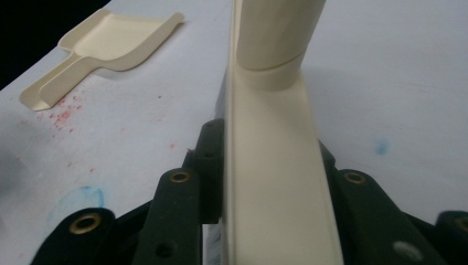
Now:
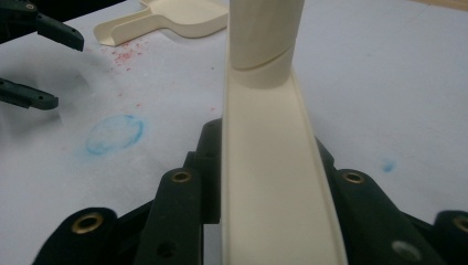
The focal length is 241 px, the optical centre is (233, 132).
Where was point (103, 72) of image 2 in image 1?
[45, 143]
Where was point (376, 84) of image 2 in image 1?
[336, 53]
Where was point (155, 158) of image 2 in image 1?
hidden
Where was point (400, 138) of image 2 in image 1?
[381, 108]
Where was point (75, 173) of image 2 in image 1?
out of view
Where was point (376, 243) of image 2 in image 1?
on the gripper
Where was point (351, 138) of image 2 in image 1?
[330, 127]
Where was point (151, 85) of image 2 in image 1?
[100, 140]
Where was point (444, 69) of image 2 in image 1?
[399, 10]
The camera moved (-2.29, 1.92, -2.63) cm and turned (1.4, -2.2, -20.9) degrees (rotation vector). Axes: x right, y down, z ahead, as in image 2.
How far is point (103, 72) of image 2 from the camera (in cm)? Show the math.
In image 1: (45, 143)
Lens distortion: small
Without the rotation = (45, 143) rotated by (-1.4, 2.2, 20.9) degrees = (67, 84)
Parallax in x = 67 - 103 = -36 px
Pixels from centre = 67 - 233 = -166 px
Depth = (focal length * move right - pixels from centre * move ahead) / parallax = (241 * (-2.29) - (-166) * (-2.63)) / (-36) = (-551.89 - 436.58) / (-36) = -988.47 / (-36) = 27.5 cm
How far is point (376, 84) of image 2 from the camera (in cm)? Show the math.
In image 1: (336, 53)
Lens distortion: small
Without the rotation = (336, 53) rotated by (-1.4, 2.2, 20.9) degrees = (367, 102)
Parallax in y = 102 - 84 = 18 px
Pixels from centre = 102 - 132 = -30 px
Depth = (focal length * move down - pixels from centre * move ahead) / parallax = (241 * 1.92 - (-30) * (-2.63)) / 18 = (462.72 - 78.9) / 18 = 383.82 / 18 = 21.3 cm
